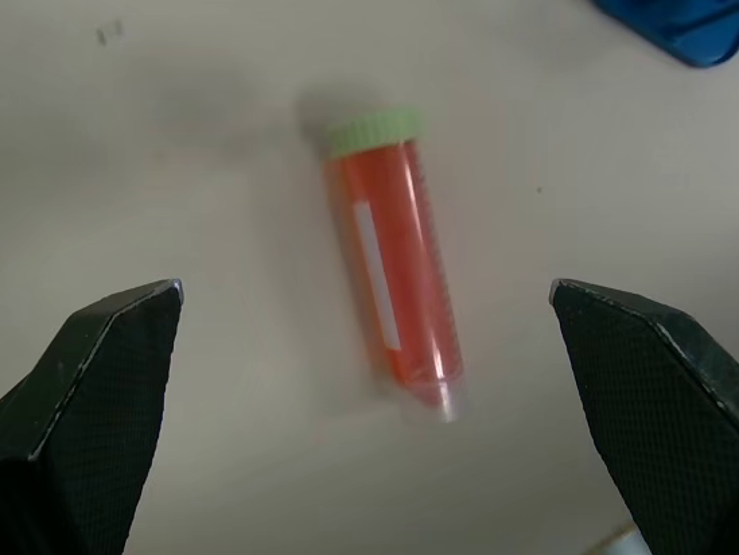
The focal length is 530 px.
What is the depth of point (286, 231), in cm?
20.1
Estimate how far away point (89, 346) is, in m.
0.068
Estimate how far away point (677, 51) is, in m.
0.216
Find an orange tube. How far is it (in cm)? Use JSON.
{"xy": [382, 204], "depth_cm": 18.4}
